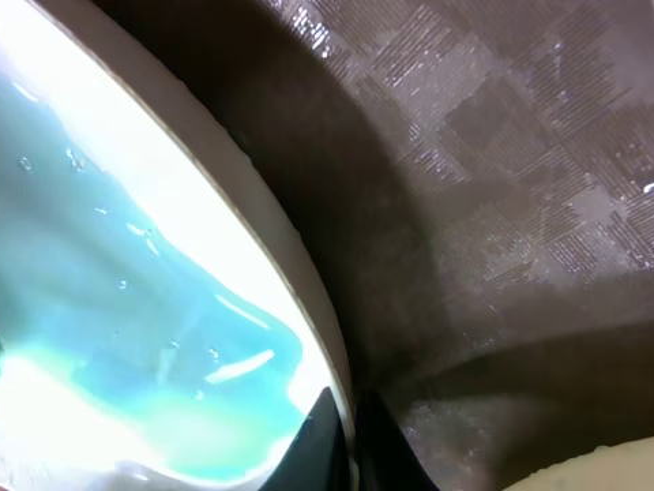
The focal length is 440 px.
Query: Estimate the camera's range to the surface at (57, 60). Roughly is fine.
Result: approximately 7 cm
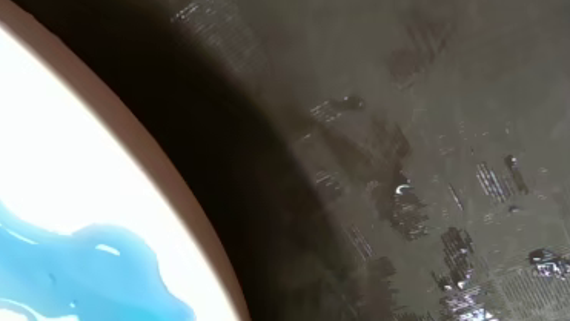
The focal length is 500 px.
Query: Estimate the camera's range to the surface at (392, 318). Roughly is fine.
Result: approximately 9 cm
